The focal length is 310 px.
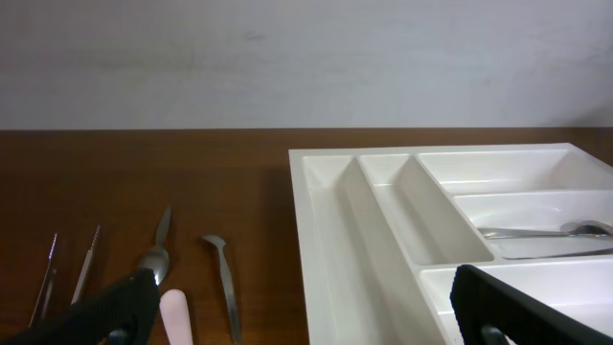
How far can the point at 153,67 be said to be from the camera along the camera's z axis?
544mm

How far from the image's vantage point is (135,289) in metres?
0.084

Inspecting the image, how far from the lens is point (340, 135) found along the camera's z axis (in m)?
0.599

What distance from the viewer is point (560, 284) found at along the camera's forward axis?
0.278 meters

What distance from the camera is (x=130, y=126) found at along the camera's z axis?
1.948ft

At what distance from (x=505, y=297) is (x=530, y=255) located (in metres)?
0.338

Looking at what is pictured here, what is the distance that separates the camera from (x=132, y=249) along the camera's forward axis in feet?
1.094

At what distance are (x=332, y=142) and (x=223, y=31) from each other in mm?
268

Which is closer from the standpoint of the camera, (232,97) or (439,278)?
(439,278)

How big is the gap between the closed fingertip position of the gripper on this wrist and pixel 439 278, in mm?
210

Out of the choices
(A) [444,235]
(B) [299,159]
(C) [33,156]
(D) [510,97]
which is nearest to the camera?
(A) [444,235]

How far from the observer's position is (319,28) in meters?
0.533

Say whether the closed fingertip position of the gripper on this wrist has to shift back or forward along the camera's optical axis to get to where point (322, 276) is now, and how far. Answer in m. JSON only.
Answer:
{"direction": "forward", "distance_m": 0.155}

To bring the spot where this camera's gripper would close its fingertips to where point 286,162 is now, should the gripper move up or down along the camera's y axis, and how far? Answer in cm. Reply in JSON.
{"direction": "up", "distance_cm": 5.1}

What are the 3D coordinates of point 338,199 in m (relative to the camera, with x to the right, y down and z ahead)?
(0.042, 0.036, 0.425)

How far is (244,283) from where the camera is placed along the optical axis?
0.301 metres

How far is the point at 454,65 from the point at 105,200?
2.029 ft

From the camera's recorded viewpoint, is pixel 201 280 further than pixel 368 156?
No

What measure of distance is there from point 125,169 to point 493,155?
546mm

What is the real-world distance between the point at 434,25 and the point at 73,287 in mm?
631

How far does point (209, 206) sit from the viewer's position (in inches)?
15.86

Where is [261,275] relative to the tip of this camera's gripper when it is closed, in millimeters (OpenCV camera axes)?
(-46, 68, 214)

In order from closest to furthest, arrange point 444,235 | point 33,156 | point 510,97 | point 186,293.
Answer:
point 186,293 → point 444,235 → point 33,156 → point 510,97

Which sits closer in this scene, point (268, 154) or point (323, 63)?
point (268, 154)

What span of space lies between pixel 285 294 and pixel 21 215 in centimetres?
34.5

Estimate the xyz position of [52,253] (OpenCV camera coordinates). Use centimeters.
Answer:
(-27.0, 8.5, 32.5)

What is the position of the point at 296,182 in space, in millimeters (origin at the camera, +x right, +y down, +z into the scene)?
(-13, 11, 368)
